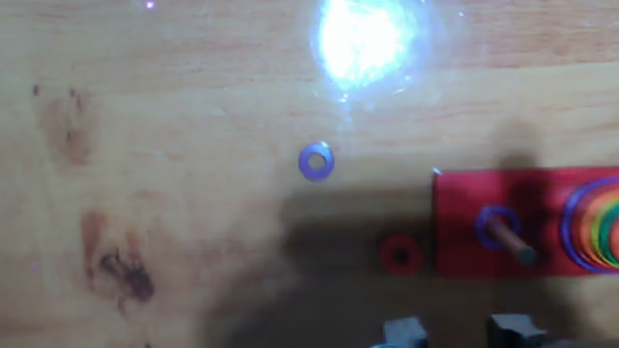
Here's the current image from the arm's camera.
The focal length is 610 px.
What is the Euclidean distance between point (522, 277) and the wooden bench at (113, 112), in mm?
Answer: 241 millimetres
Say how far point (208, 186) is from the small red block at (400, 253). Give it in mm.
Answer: 112 millimetres
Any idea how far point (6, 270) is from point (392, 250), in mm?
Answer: 214 millimetres
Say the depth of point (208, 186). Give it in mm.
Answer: 336 millimetres
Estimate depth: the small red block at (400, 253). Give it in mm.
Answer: 335 millimetres
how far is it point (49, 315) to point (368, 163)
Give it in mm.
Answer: 198 millimetres
